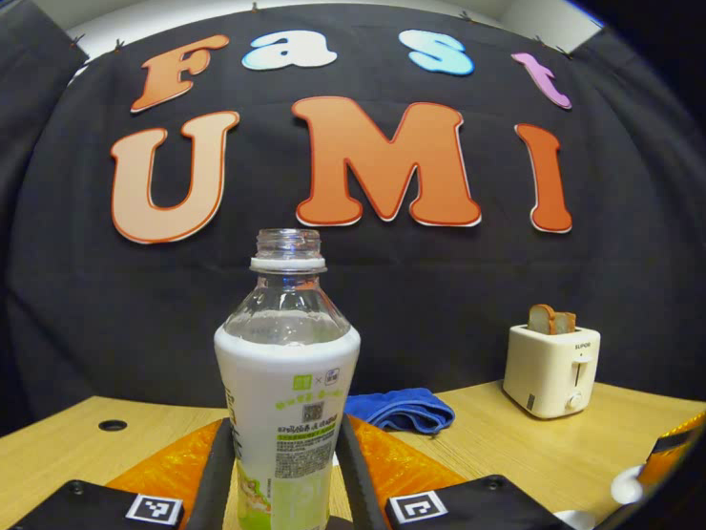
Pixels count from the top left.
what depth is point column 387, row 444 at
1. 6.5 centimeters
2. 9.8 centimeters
2.
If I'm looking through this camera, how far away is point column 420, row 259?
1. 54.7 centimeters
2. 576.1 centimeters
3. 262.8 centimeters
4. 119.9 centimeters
1.
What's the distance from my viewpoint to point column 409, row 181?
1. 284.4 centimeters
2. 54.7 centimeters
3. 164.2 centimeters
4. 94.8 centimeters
2.
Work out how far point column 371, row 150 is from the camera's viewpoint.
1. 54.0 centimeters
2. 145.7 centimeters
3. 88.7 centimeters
1.
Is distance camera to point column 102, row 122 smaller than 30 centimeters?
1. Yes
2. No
2.
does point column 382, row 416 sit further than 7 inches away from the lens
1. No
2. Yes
2.
